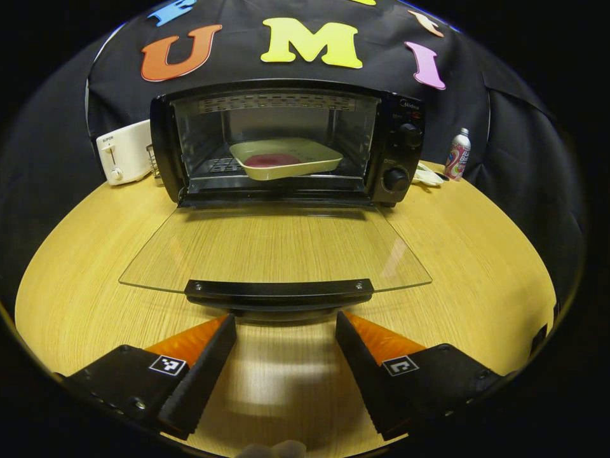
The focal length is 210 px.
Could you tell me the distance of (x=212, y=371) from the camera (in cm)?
7.6

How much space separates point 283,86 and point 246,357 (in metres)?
0.307

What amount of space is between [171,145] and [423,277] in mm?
371

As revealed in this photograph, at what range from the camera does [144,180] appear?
0.376m

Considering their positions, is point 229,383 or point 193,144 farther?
point 193,144

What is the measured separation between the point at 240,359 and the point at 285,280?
0.325 feet

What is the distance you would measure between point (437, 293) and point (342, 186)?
0.672ft

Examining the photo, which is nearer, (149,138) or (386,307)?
(386,307)

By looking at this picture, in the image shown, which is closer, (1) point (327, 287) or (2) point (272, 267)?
(1) point (327, 287)

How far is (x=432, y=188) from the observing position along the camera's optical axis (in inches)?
16.15

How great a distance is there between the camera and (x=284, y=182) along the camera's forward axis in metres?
0.274

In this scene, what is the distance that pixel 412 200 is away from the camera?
351 mm

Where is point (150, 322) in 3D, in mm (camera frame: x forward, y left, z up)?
(135, 150, -105)

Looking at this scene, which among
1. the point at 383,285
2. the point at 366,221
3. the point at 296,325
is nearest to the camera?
the point at 296,325

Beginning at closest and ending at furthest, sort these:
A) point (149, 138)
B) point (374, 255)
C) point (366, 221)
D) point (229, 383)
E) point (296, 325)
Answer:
point (229, 383)
point (296, 325)
point (374, 255)
point (366, 221)
point (149, 138)

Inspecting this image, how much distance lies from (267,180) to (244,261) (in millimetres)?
132

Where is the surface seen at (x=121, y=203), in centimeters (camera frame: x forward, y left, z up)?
(29.4, 38.6, 6.5)

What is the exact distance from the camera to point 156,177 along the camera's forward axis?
34.3 cm

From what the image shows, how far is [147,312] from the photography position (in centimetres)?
14.4

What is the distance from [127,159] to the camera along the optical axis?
313mm

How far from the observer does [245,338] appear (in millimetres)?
143

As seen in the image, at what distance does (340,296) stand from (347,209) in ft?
0.635

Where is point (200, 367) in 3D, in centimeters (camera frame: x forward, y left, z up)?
(6.7, 5.0, -7.7)
